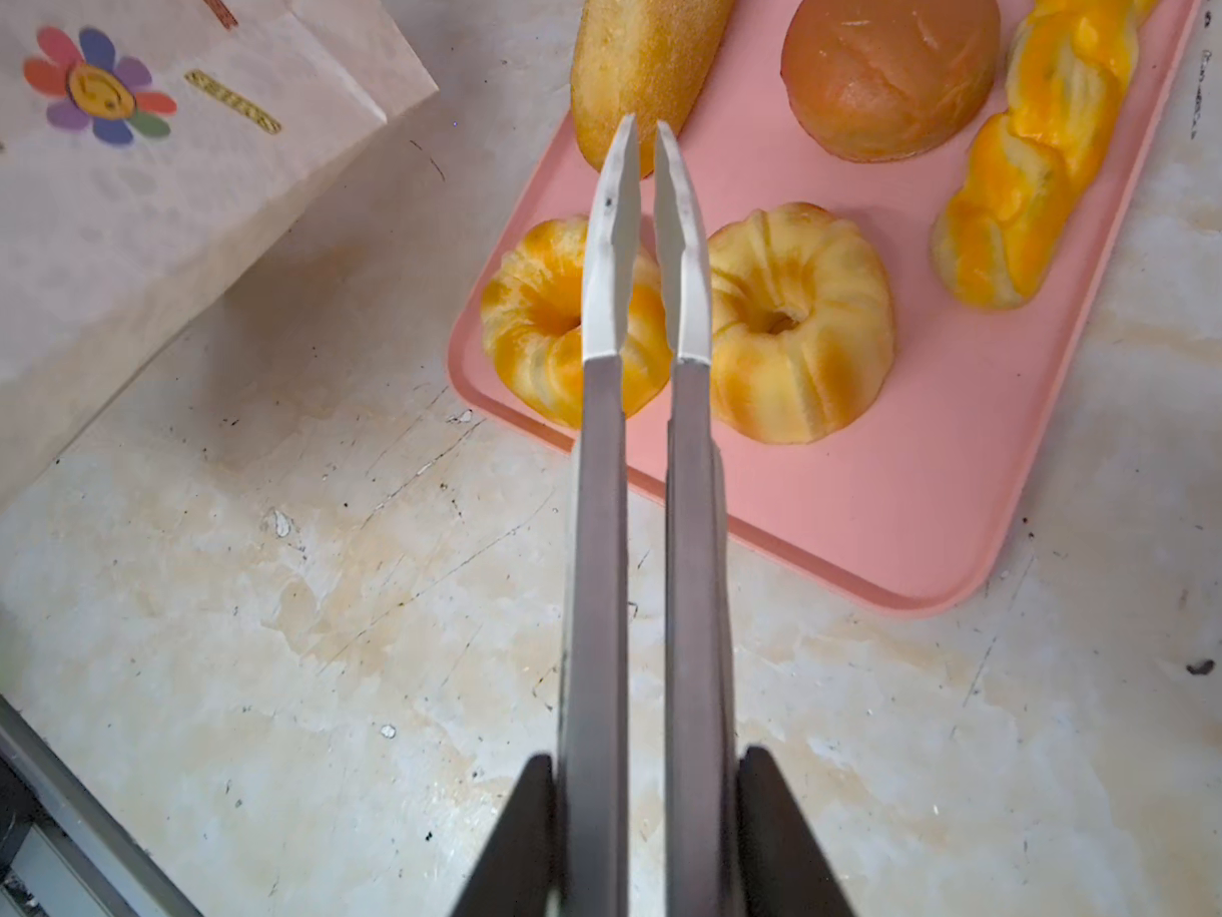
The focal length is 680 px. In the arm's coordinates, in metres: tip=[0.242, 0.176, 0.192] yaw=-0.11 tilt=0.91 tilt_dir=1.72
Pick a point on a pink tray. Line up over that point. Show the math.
Pink tray: at (881, 510)
Where the gripper would land: (631, 800)
Offset right in the picture ≈ 0.047 m
Offset up in the picture ≈ 0.081 m
Picture right, in the arm's axes = (cos(yaw), sin(yaw)) = (cos(-0.11), sin(-0.11)) = (0.994, -0.110)
Picture up, in the arm's axes = (-sin(yaw), cos(yaw)) = (0.110, 0.994)
Move = offset right * picture right + offset up * picture up = 0.047 * (0.994, -0.110) + 0.081 * (0.110, 0.994) = (0.056, 0.075) m
Goal = tip + move = (0.242, 0.176) + (0.056, 0.075) = (0.298, 0.251) m
Length of the move = sqrt(0.056^2 + 0.075^2) = 0.094 m
Lined up before the move (within 0.02 m)? 0.094 >= 0.02, so no
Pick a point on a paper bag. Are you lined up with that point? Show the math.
Paper bag: at (14, 105)
Where the gripper would land: (631, 800)
Offset right in the picture ≈ -0.200 m
Offset up in the picture ≈ 0.176 m
Picture right, in the arm's axes = (cos(yaw), sin(yaw)) = (cos(-0.11), sin(-0.11)) = (0.994, -0.110)
Picture up, in the arm's axes = (-sin(yaw), cos(yaw)) = (0.110, 0.994)
Move = offset right * picture right + offset up * picture up = -0.200 * (0.994, -0.110) + 0.176 * (0.110, 0.994) = (-0.179, 0.197) m
Goal = tip + move = (0.242, 0.176) + (-0.179, 0.197) = (0.063, 0.373) m
Length of the move = sqrt((-0.179)^2 + 0.197^2) = 0.266 m
Lined up (within 0.02 m)? 0.266 >= 0.02, so no
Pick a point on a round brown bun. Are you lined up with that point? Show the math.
Round brown bun: at (888, 67)
Where the gripper would land: (631, 800)
Offset right in the picture ≈ 0.072 m
Offset up in the picture ≈ 0.242 m
Picture right, in the arm's axes = (cos(yaw), sin(yaw)) = (cos(-0.11), sin(-0.11)) = (0.994, -0.110)
Picture up, in the arm's axes = (-sin(yaw), cos(yaw)) = (0.110, 0.994)
Move = offset right * picture right + offset up * picture up = 0.072 * (0.994, -0.110) + 0.242 * (0.110, 0.994) = (0.098, 0.233) m
Goal = tip + move = (0.242, 0.176) + (0.098, 0.233) = (0.340, 0.409) m
Length of the move = sqrt(0.098^2 + 0.233^2) = 0.253 m
Lined up (within 0.02 m)? 0.253 >= 0.02, so no
